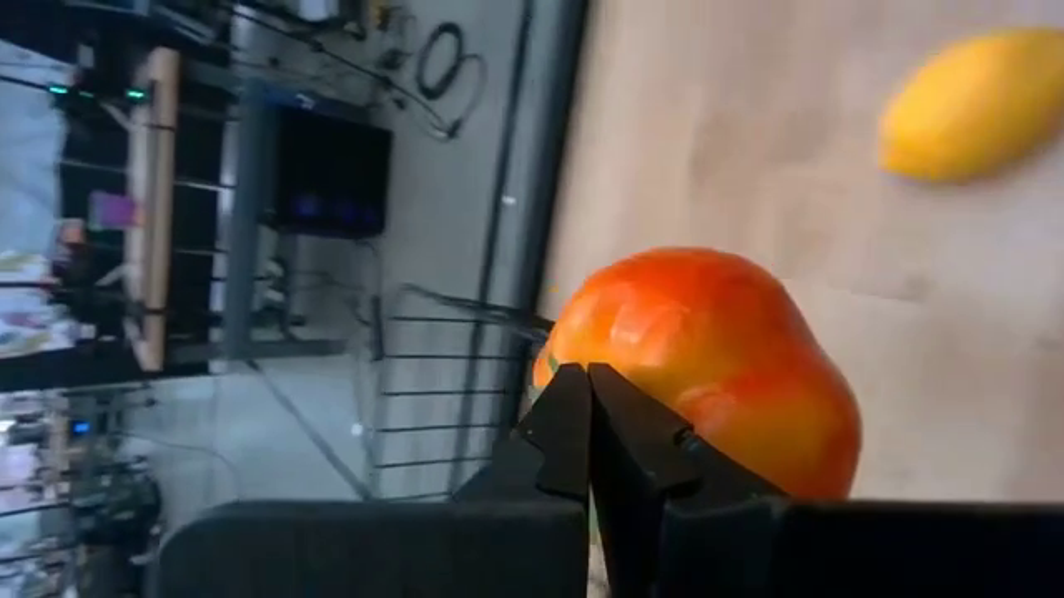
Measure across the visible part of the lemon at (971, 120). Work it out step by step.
Actual span ≈ 5.4 cm
Edge pixels: (971, 39), (971, 176)
Span in the image = 176 − 39 = 137 px
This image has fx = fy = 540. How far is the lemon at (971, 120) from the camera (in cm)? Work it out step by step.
Depth = focal length × actual span / span in the image = 540 × 5.4 / 137 = 21.3 cm
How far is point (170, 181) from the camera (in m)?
2.219
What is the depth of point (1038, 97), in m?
0.198
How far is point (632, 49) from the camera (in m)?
0.380
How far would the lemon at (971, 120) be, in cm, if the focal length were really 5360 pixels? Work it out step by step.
Depth = focal length × actual span / span in the image = 5360 × 5.4 / 137 = 211.3 cm
